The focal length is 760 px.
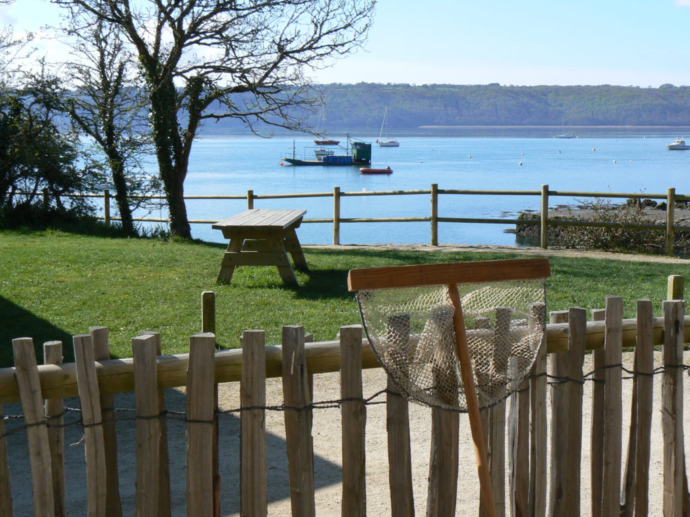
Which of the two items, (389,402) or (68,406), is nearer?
(389,402)

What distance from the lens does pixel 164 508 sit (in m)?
2.65

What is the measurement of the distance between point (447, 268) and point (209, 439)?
983 mm

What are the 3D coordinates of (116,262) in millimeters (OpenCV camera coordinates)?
(-3263, 63, 10891)

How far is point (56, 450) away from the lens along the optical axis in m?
2.54

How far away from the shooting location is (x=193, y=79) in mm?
15867

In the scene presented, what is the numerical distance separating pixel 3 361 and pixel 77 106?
12216 millimetres

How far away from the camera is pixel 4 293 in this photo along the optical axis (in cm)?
846

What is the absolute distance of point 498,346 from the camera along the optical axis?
2.66 m

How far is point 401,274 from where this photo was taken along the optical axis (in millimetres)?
2324

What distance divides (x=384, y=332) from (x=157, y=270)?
27.4 feet

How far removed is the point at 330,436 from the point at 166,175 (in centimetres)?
1271

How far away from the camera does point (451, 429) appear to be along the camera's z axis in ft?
8.97

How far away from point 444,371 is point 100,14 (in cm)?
1465

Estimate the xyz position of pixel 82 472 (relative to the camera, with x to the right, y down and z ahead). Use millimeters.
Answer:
(-1437, 1171, 4168)

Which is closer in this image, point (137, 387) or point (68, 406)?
point (137, 387)

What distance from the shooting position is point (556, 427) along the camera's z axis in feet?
9.74

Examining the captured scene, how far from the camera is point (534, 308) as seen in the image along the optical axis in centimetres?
263

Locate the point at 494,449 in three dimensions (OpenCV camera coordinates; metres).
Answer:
(0.55, 0.71, 2.82)

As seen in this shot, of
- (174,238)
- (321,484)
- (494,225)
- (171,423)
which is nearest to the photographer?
(321,484)

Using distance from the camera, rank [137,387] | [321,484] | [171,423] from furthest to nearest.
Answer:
[171,423]
[321,484]
[137,387]

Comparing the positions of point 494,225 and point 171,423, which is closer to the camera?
point 171,423

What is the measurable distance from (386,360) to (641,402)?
4.06 feet
